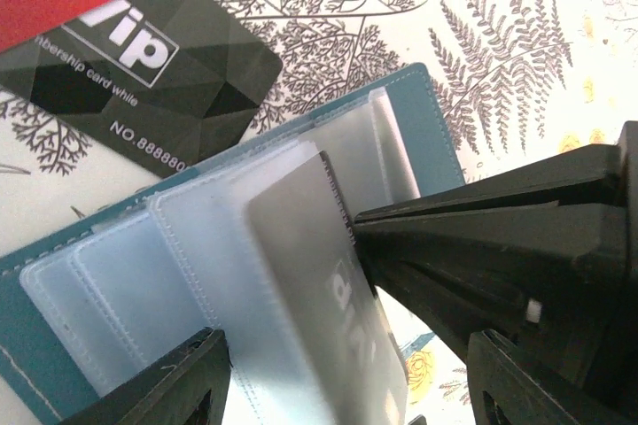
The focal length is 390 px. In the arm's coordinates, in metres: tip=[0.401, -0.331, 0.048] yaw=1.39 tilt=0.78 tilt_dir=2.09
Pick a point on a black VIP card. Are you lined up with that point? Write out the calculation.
Black VIP card: pixel (151, 73)
Spot straight below the gripper: (336, 344)
Offset right in the image ≈ -0.039 m
Offset up in the image ≈ 0.073 m
Image right, in the arm's axes = (cos(yaw), sin(yaw)) = (cos(1.39), sin(1.39)) = (0.180, 0.984)
Image up, in the arm's axes = (-sin(yaw), cos(yaw)) = (-0.984, 0.180)
Move = offset right × image right + offset up × image up = -0.039 × (0.180, 0.984) + 0.073 × (-0.984, 0.180) = (-0.079, -0.025) m
New position = tip + move = (0.401, -0.331) + (-0.079, -0.025) = (0.322, -0.356) m
Length of the move = √((-0.079)² + (-0.025)²) = 0.083 m
Lined up (within 0.02 m)? 0.083 ≥ 0.02, so no
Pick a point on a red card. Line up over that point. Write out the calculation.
Red card: pixel (5, 21)
Spot straight below the gripper: (336, 344)
Offset right in the image ≈ -0.069 m
Offset up in the image ≈ 0.079 m
Image right, in the arm's axes = (cos(yaw), sin(yaw)) = (cos(1.39), sin(1.39)) = (0.180, 0.984)
Image up, in the arm's axes = (-sin(yaw), cos(yaw)) = (-0.984, 0.180)
Move = offset right × image right + offset up × image up = -0.069 × (0.180, 0.984) + 0.079 × (-0.984, 0.180) = (-0.090, -0.054) m
New position = tip + move = (0.401, -0.331) + (-0.090, -0.054) = (0.311, -0.385) m
Length of the move = √((-0.090)² + (-0.054)²) = 0.105 m
Lined up already (within 0.02 m)? 0.105 ≥ 0.02, so no
